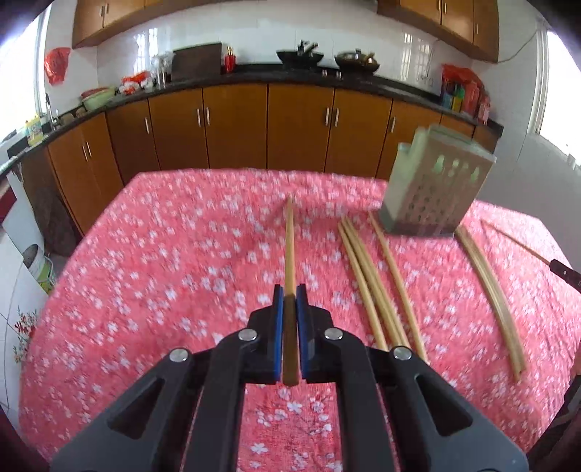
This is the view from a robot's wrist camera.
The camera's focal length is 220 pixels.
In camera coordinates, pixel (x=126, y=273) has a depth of 20.1 centimetres.
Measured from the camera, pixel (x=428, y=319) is 18.5 centimetres away.
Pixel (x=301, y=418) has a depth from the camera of 12.2 centimetres.
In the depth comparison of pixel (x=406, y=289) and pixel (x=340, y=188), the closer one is pixel (x=406, y=289).
